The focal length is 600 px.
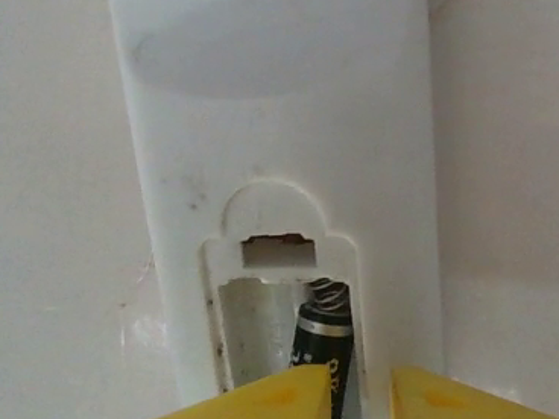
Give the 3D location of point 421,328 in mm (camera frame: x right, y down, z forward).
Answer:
(24, 20, 98)

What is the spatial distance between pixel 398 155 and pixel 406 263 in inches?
0.69

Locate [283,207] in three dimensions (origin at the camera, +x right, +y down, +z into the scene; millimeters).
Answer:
(1, 0, 94)

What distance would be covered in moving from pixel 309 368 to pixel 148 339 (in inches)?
2.13

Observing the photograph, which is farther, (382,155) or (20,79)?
(20,79)

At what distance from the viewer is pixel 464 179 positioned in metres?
0.10

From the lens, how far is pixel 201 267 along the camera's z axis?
102 millimetres

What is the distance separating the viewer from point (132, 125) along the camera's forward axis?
0.327 ft

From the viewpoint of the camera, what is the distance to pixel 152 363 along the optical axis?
0.440 ft

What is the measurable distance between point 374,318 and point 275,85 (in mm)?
40

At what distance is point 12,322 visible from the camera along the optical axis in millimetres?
140

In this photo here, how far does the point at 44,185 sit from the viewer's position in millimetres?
126

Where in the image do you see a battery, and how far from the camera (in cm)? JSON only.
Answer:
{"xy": [327, 334], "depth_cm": 9.8}

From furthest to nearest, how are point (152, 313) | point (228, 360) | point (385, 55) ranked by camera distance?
1. point (152, 313)
2. point (228, 360)
3. point (385, 55)

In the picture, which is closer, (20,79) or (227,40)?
(227,40)

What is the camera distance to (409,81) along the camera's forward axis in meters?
0.09

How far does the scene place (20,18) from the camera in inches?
4.57

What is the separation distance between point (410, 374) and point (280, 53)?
5.0 cm
